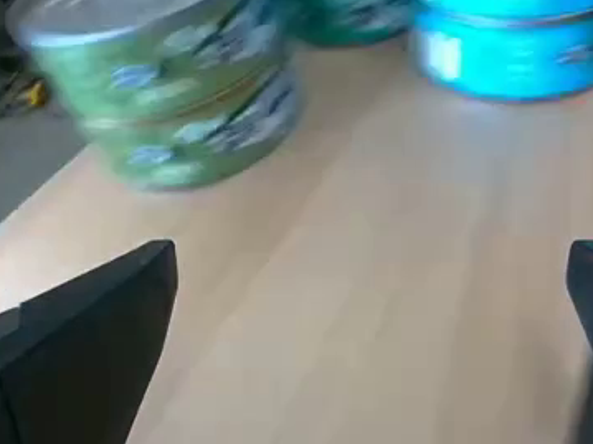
Question: where's the blue-and-pink-labelled tin at pixel (507, 61) from the tool tip, lateral vertical and depth
Answer in a sentence.
Answer: Your fingertips get to the blue-and-pink-labelled tin at pixel (507, 61) if you move the hand 0.051 meters to the right, 0.028 meters up and 0.086 meters forward.

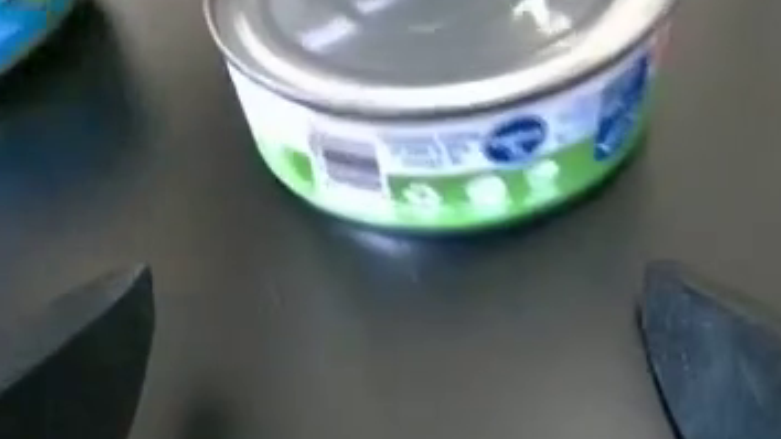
Question: where's the silver-lidded can at pixel (413, 76) from the tool tip, lateral vertical and depth
Answer in a sentence.
Answer: Your fingertips get to the silver-lidded can at pixel (413, 76) if you move the hand 0.002 meters to the right, 0.032 meters up and 0.009 meters forward.

